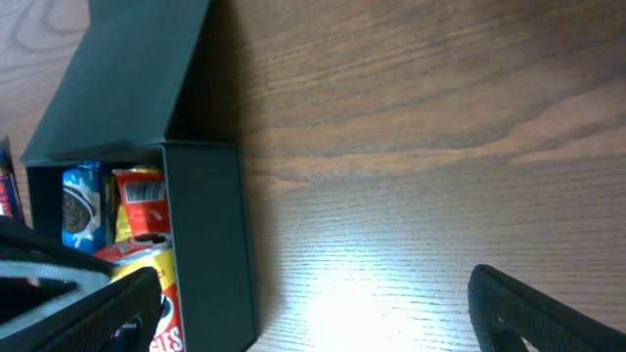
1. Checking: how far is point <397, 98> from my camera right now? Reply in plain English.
The camera sees point <397, 98> at a depth of 22.2 centimetres.
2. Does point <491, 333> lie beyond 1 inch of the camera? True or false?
True
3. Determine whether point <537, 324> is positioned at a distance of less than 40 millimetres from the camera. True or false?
False
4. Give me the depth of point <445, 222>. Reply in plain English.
The camera is separated from point <445, 222> by 21.3 centimetres.
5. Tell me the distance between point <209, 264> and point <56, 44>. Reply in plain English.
The Euclidean distance from point <209, 264> to point <56, 44> measures 38.1 centimetres.
